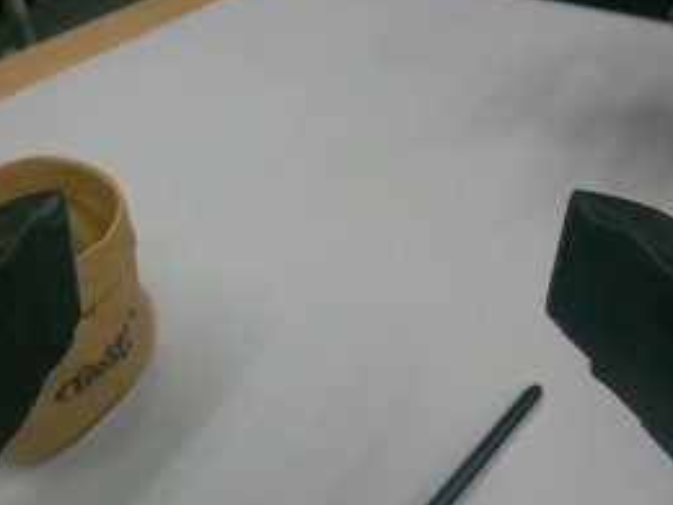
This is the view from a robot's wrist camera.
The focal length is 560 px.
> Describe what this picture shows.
Two dark gripper fingers reach over a white surface that has a tan cup-like container on the left and a thin dark stick-shaped object near the bottom.
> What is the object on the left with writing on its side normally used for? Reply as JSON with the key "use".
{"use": "holding drinks or small items"}
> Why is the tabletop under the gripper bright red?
The tabletop isn't red; it is white or light grey.
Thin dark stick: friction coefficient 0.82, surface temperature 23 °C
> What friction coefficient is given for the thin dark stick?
0.82
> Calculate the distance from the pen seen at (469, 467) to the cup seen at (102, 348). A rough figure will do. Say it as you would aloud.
thirteen centimetres
